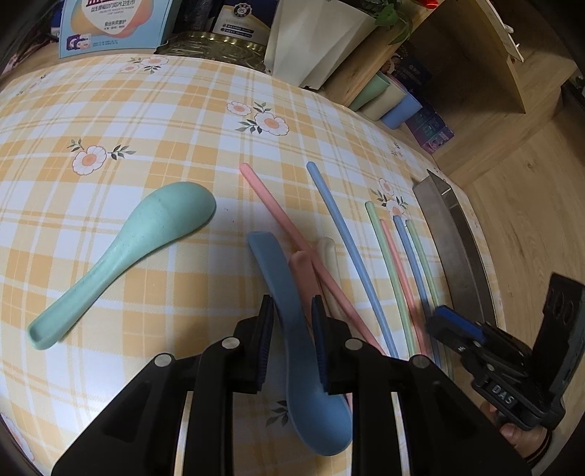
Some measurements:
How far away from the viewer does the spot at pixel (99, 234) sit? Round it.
10 centimeters

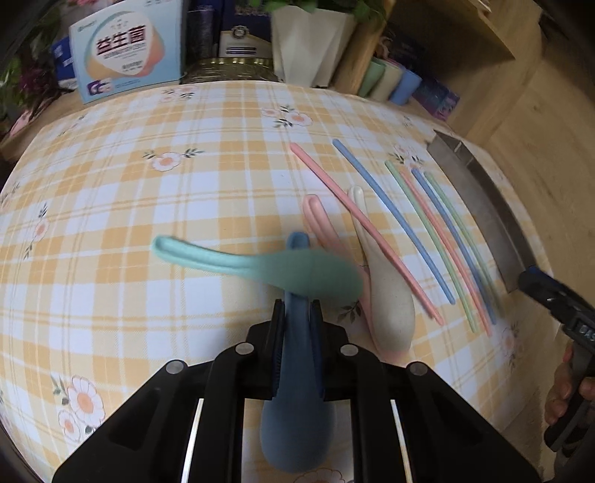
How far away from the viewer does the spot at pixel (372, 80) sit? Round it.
38 centimeters

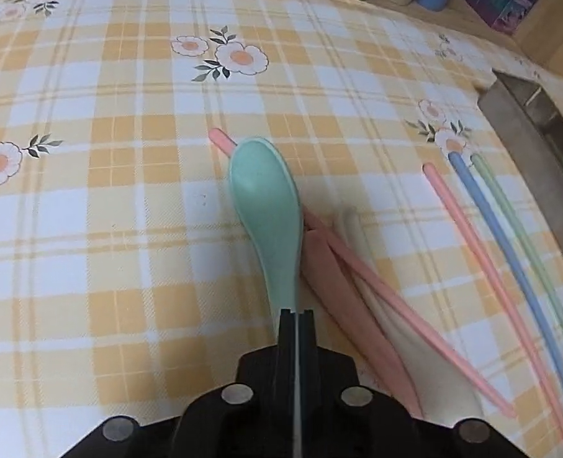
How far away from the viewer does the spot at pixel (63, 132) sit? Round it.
18 centimeters

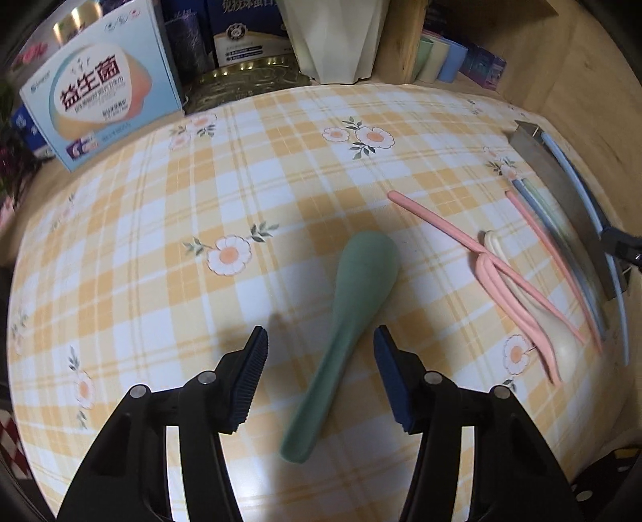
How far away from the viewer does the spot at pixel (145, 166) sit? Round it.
20 centimeters

